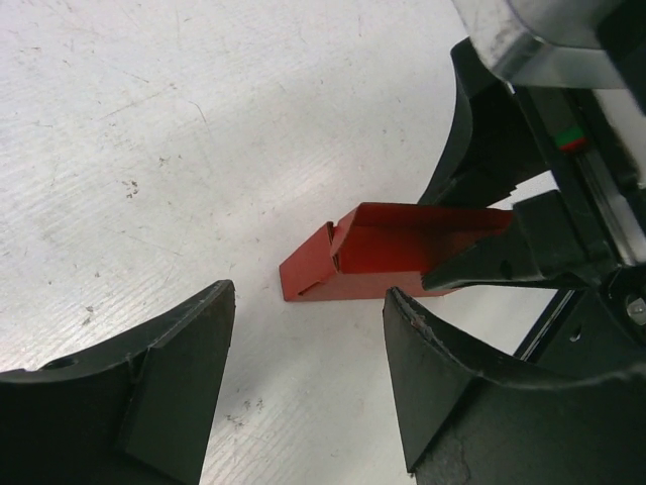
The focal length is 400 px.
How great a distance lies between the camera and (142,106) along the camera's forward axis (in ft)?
0.846

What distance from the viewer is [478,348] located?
86 mm

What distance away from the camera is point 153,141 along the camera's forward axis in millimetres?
254

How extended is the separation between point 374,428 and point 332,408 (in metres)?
0.033

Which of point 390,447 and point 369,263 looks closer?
point 369,263

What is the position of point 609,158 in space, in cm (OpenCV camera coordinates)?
(7.6, -2.3, 10.3)

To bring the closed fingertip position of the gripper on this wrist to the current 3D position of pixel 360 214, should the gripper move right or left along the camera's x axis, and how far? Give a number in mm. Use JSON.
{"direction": "right", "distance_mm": 24}

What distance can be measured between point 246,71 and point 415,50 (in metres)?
0.170

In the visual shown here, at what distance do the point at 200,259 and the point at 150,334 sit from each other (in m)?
0.158

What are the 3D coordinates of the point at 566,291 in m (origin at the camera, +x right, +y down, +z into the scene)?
(0.225, 0.041, 0.360)

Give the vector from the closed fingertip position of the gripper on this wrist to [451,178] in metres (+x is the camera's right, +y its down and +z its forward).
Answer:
(0.067, -0.050, 0.039)

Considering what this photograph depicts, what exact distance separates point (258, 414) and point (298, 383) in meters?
0.030

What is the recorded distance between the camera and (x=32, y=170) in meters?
0.224

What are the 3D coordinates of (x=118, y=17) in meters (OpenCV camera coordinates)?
(-0.138, -0.157, 0.268)

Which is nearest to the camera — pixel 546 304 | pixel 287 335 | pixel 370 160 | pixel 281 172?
pixel 287 335

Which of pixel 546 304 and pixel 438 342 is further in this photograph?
pixel 546 304

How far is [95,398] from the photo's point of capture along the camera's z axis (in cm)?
6.0

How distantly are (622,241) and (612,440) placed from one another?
86 mm

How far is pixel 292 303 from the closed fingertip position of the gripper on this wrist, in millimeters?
113

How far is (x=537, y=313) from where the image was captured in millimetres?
338

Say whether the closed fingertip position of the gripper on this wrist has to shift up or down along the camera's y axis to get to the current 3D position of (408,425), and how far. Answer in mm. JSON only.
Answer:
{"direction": "down", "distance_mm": 30}

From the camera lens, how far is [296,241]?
0.272 meters

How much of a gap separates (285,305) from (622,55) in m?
0.216

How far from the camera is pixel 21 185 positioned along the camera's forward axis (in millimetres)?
220

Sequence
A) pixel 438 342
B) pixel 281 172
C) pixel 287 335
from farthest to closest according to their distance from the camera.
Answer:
1. pixel 281 172
2. pixel 287 335
3. pixel 438 342

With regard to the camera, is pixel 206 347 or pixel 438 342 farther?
pixel 206 347

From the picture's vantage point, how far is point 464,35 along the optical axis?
402mm
